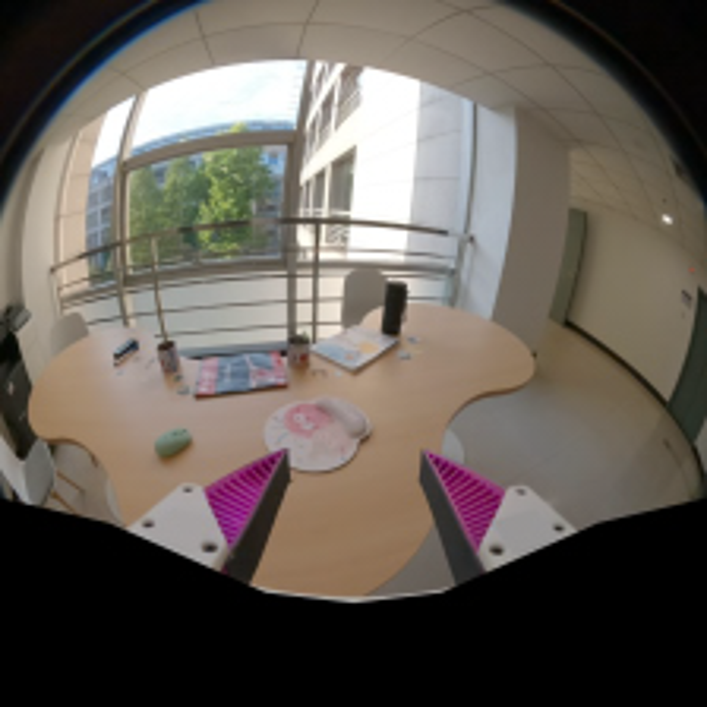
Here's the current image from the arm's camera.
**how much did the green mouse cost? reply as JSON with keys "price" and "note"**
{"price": null, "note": "can't tell the price from a photo"}

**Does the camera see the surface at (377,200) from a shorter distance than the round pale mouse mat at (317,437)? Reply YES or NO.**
NO

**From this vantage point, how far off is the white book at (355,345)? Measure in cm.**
98.0 centimetres

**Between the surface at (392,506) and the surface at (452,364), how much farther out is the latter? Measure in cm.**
48.4 centimetres

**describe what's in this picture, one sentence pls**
A fisheye view of a curved wooden table by a large window, with a green mouse, a pale pink mouse mat, magazines or books, two small cups or cans and a black cylinder on it, and gripper fingers in the foreground.

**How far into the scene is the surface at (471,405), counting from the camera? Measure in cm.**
195.6 centimetres

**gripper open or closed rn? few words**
Open, fingers apart

